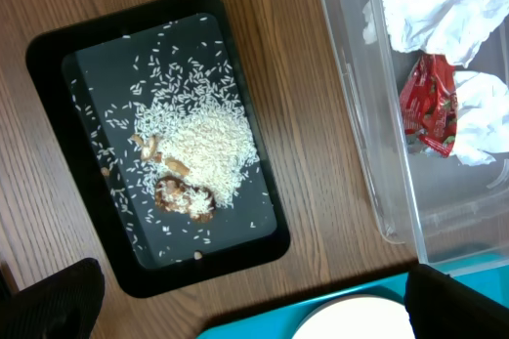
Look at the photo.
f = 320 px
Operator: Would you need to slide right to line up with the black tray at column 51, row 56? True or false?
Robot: false
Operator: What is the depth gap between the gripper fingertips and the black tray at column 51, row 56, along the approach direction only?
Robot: 243 millimeters
